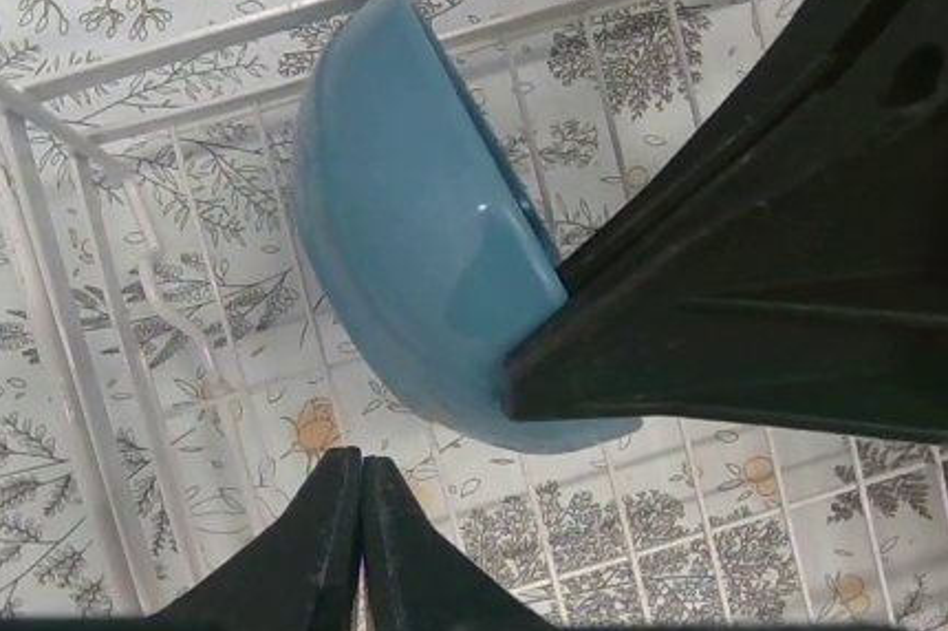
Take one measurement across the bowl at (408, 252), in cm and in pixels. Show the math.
Actual size ≈ 4.3 cm
Edge pixels: (334, 307), (526, 199)
Size in pixels = √((526 − 334)² + (307 − 199)²) = 220 px
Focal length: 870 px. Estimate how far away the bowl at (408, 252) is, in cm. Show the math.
Depth = focal length × actual size ÷ size in pixels = 870 × 4.3 ÷ 220 = 17.0 cm
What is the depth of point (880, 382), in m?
0.152
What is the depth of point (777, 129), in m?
0.134
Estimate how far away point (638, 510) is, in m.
0.321
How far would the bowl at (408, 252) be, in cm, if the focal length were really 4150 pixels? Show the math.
Depth = focal length × actual size ÷ size in pixels = 4150 × 4.3 ÷ 220 = 81.1 cm
